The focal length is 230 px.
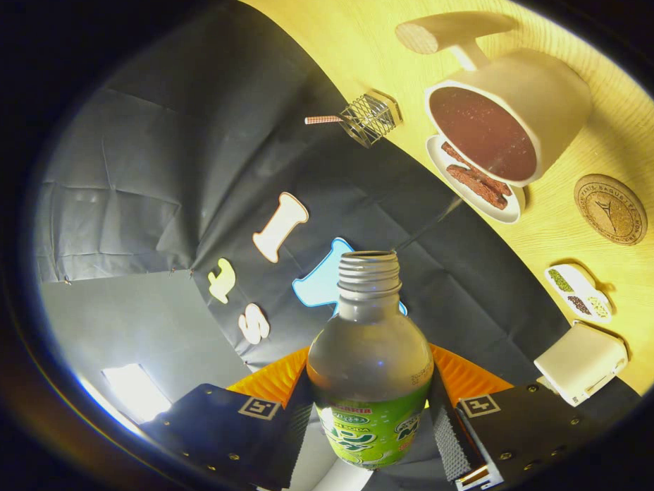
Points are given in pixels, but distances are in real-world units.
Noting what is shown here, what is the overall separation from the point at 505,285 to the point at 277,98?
3.093ft

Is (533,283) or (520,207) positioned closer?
(520,207)

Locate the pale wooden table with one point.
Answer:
[645, 273]

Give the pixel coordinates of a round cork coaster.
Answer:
(609, 209)

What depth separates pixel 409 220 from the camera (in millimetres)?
617

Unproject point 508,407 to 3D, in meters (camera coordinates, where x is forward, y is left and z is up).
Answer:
(0.041, -0.060, -0.067)

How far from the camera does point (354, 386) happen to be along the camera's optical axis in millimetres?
83

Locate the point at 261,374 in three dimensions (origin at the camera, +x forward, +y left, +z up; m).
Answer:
(0.098, 0.038, -0.074)

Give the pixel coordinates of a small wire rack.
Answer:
(368, 119)

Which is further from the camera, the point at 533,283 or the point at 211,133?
the point at 211,133

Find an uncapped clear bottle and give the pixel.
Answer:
(371, 358)

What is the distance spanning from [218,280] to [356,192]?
0.89 meters

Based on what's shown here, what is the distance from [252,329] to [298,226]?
1.966ft

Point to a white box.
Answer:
[579, 361]

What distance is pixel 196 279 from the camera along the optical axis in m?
1.28

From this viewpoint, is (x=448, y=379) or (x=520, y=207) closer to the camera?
(x=448, y=379)

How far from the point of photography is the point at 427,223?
589 millimetres

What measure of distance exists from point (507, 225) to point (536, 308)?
1.123 ft

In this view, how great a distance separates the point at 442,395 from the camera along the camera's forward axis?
0.07m

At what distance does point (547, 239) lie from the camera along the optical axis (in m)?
0.22

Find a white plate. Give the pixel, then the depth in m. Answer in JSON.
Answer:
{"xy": [498, 213], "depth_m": 0.306}

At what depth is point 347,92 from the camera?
418 mm

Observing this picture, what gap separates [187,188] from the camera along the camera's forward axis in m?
0.80
